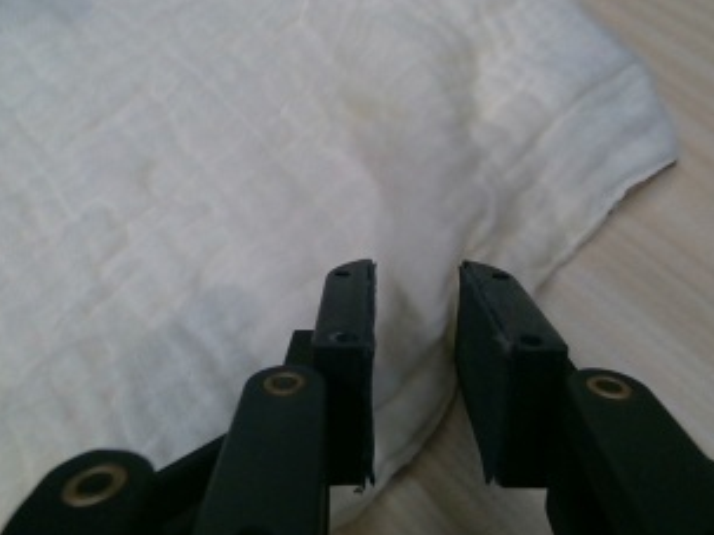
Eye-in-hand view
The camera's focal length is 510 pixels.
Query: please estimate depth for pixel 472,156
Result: around 13.4cm
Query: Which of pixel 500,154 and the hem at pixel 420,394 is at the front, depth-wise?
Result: the hem at pixel 420,394
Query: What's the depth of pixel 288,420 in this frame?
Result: around 6.1cm
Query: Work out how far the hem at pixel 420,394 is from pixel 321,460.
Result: around 3.8cm
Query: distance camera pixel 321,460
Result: around 5.6cm
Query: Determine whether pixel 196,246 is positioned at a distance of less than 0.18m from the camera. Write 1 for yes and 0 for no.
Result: 1
